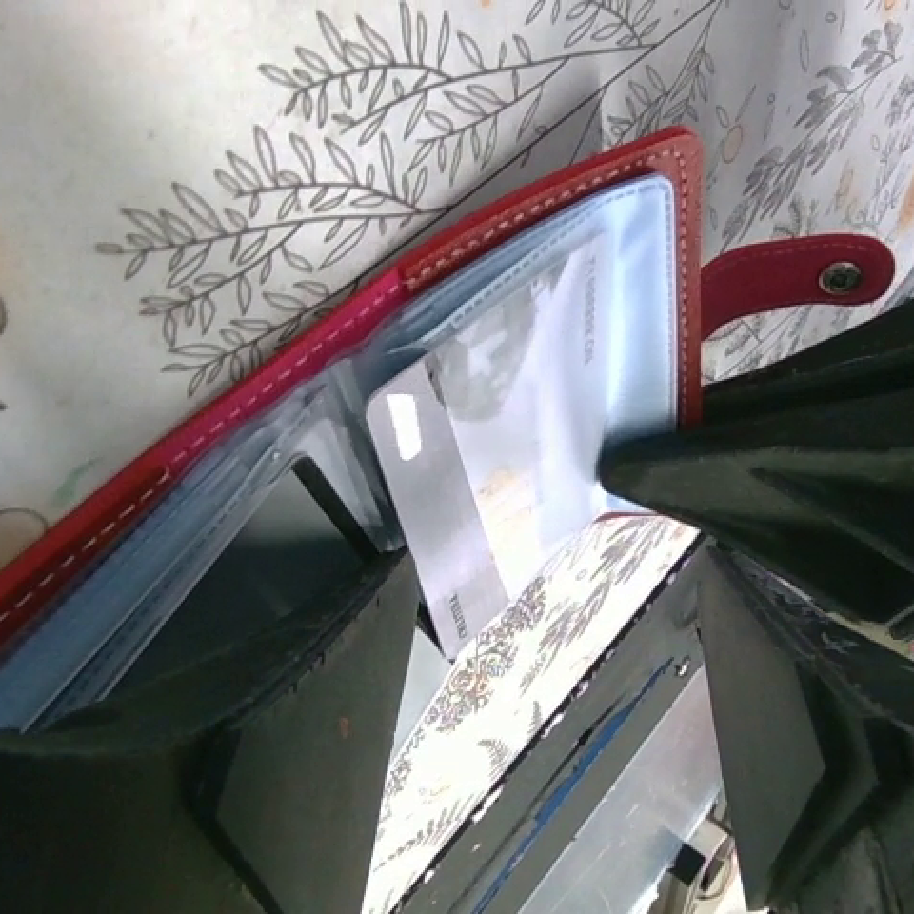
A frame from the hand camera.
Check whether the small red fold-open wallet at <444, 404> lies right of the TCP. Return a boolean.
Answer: False
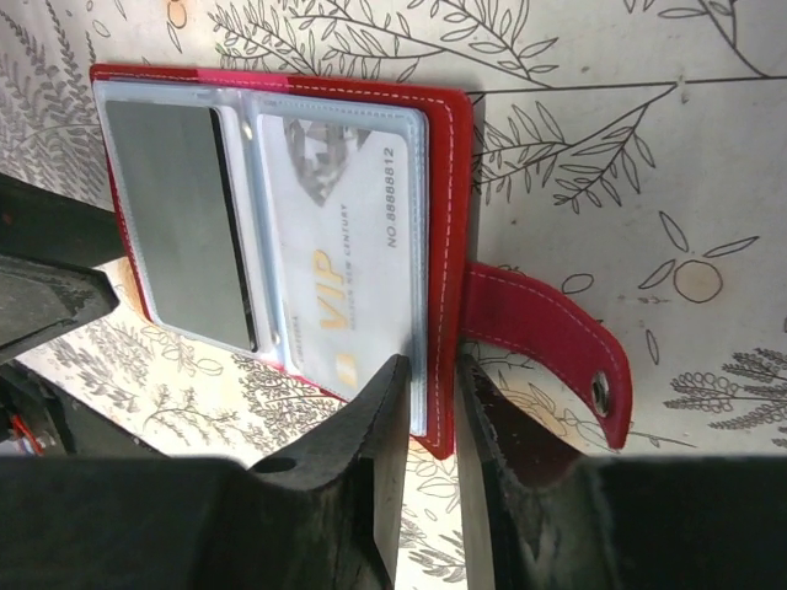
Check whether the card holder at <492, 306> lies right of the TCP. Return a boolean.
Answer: True
